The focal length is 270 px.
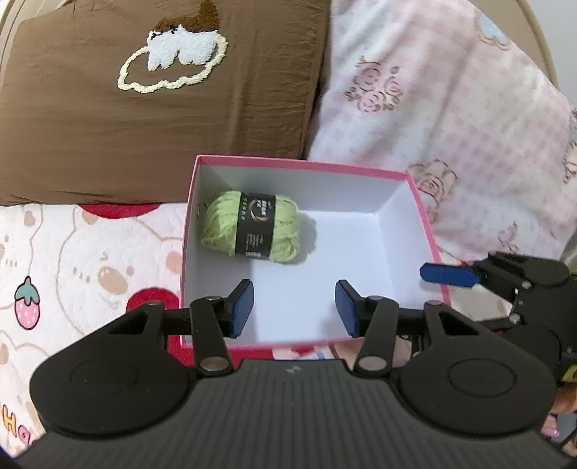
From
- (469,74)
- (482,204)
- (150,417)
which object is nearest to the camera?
(150,417)

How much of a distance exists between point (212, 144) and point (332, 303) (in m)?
0.258

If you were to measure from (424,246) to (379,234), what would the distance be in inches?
4.30

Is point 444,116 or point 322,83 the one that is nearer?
point 444,116

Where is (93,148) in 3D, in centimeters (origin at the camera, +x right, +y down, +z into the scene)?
(-27.1, -10.1, 28.4)

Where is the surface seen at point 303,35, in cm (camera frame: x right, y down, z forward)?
(1.4, -22.8, 26.9)

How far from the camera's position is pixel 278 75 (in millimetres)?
285

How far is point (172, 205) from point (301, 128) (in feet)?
0.694

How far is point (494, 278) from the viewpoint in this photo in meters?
0.156

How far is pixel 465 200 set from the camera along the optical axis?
0.373 meters

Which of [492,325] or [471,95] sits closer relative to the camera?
[492,325]

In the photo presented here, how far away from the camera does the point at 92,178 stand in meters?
0.301

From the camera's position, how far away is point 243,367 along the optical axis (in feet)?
0.188

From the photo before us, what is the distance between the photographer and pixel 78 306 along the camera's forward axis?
0.261 meters

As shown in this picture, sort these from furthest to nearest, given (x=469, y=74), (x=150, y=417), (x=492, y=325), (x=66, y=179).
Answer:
(x=66, y=179)
(x=469, y=74)
(x=492, y=325)
(x=150, y=417)

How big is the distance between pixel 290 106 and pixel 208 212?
16.3 centimetres

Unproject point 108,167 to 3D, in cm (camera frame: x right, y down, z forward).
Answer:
(-25.1, -7.5, 30.1)

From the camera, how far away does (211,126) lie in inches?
11.79

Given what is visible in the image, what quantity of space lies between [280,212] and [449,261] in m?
0.330

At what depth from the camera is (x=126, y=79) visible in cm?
26.4

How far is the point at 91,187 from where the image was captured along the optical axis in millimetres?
308

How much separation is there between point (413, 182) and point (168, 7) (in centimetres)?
41.0

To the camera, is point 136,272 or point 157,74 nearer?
point 157,74
